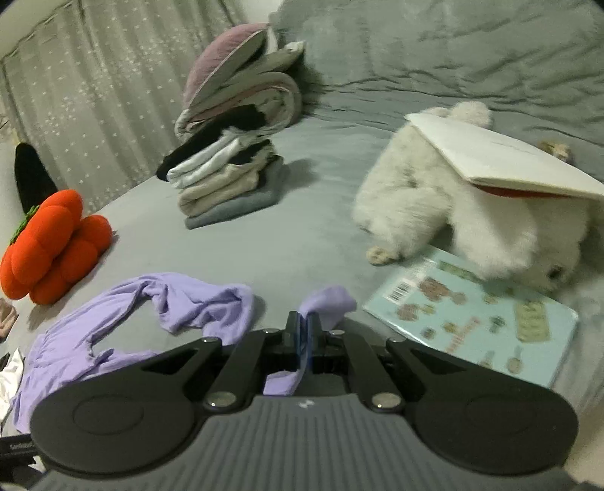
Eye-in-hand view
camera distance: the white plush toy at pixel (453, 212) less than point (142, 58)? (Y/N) Y
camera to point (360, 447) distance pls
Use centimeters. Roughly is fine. 4 centimetres from the camera.
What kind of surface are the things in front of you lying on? A grey fabric-covered bed
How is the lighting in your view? The lighting is soft and somewhat dim, but the main objects are still clear.
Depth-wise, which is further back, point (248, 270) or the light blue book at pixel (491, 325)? Probably point (248, 270).
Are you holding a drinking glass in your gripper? No, there isn't one.
